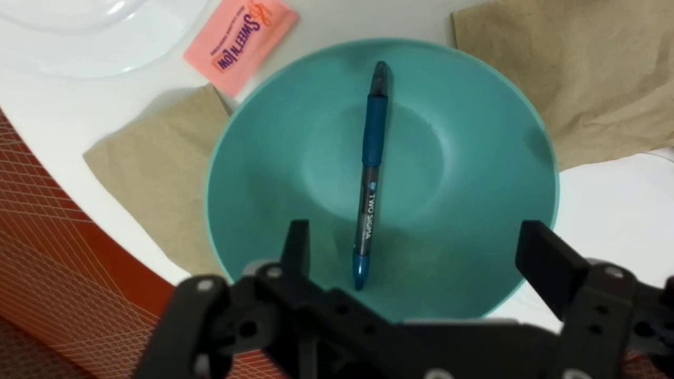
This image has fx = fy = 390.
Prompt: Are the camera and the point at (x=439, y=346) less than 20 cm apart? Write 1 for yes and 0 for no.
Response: 1

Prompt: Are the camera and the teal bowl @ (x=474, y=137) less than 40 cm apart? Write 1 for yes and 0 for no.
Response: 1

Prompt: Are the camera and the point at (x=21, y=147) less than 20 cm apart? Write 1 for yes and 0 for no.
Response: 0

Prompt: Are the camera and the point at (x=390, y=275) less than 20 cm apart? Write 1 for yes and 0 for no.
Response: 0

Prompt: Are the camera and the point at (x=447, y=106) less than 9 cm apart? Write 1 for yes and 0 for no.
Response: 0

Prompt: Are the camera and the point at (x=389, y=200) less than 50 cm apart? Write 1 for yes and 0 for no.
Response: 1

